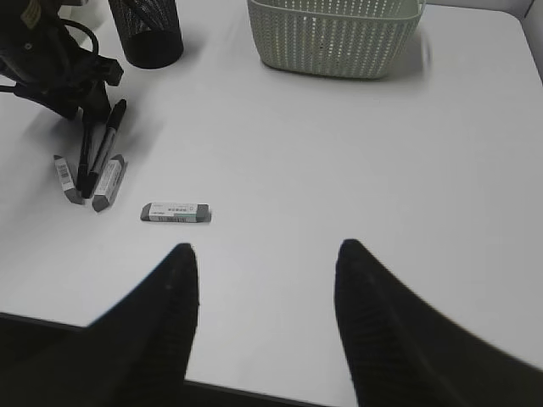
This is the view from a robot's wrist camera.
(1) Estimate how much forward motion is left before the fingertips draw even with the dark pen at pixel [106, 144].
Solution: 31.5 centimeters
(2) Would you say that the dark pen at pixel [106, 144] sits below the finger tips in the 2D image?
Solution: no
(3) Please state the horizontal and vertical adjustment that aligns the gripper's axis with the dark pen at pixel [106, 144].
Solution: 16.2 centimeters left, then 6.4 centimeters down
